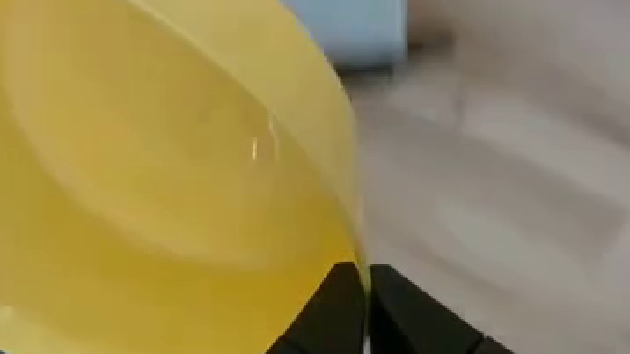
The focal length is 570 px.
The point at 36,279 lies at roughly 14.4 centimetres from the camera.
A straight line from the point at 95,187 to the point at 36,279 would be 2.7 centimetres long.
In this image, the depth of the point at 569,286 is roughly 32.5 centimetres.
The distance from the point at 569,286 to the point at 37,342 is 28.5 centimetres.
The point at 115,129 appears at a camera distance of 13.8 centimetres.
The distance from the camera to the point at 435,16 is 31.6 centimetres.
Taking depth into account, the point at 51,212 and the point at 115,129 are 3.0 centimetres apart.
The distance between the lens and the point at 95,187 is 14.8 centimetres.
